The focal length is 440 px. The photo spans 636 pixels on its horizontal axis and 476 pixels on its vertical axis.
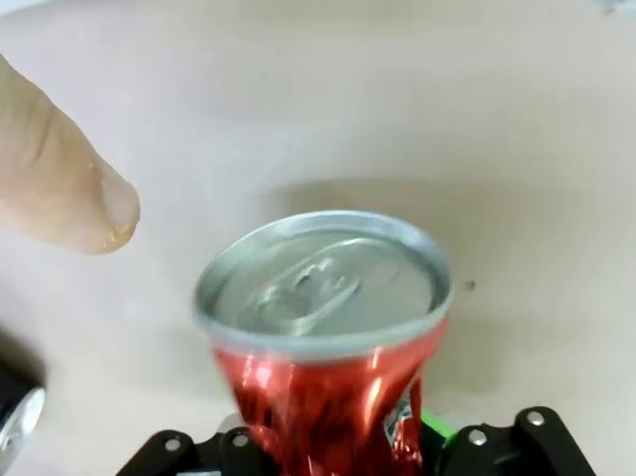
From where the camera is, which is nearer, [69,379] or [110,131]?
[110,131]

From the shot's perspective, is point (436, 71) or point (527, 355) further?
point (527, 355)

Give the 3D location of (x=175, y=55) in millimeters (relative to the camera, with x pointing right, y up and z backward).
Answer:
(-40, 52, -117)

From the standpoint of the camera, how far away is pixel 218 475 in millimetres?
97

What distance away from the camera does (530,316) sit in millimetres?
137

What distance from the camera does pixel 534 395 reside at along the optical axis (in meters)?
0.148

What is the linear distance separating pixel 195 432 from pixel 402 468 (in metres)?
0.094

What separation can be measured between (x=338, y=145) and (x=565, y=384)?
12.1cm

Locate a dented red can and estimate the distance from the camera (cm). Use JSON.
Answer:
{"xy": [324, 371], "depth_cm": 9.6}

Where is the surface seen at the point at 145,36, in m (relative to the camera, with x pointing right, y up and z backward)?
(-0.049, 0.059, -0.115)

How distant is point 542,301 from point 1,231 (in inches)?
7.53

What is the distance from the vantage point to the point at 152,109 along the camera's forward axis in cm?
12.2

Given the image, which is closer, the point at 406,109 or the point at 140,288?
the point at 406,109

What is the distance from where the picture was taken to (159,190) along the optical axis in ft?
0.426

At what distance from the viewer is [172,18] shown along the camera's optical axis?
11.3 centimetres

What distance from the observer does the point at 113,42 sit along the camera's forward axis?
4.54 inches

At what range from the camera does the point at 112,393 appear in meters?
0.157

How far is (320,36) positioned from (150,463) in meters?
0.118
